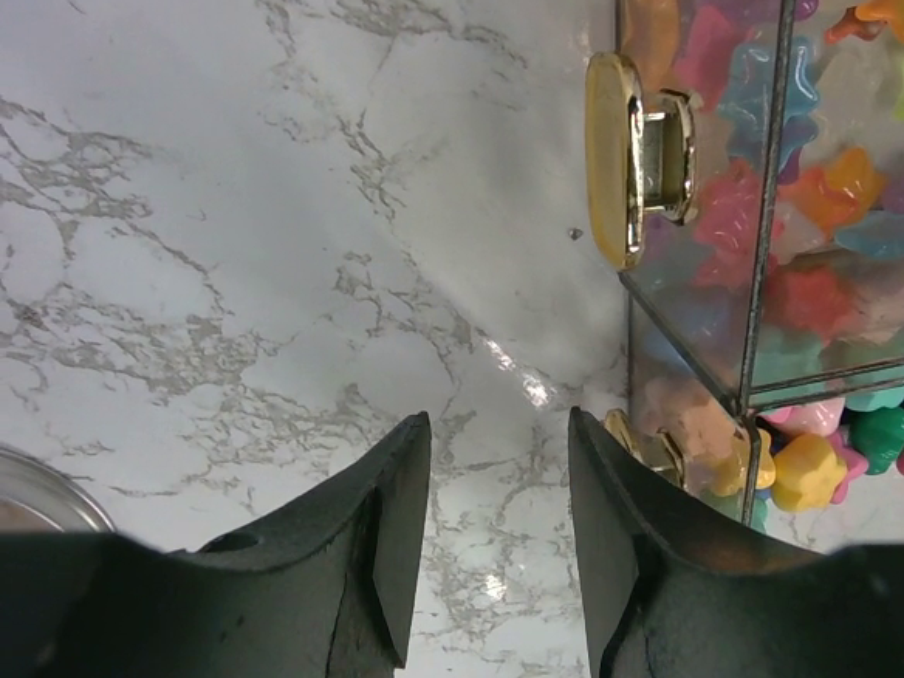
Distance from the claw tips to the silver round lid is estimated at 123 mm.
